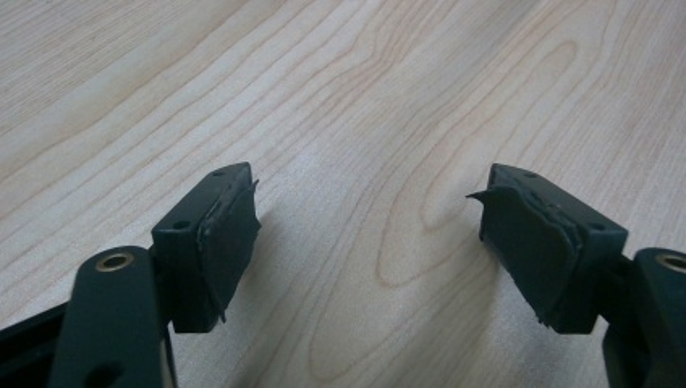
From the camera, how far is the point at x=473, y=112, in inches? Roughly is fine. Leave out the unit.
5
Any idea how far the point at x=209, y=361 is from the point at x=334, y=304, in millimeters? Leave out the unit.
35
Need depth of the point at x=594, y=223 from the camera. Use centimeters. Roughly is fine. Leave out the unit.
7
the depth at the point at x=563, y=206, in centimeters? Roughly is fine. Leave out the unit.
7
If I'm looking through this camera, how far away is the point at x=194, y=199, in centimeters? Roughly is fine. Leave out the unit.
8
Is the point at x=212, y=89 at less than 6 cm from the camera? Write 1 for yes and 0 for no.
0
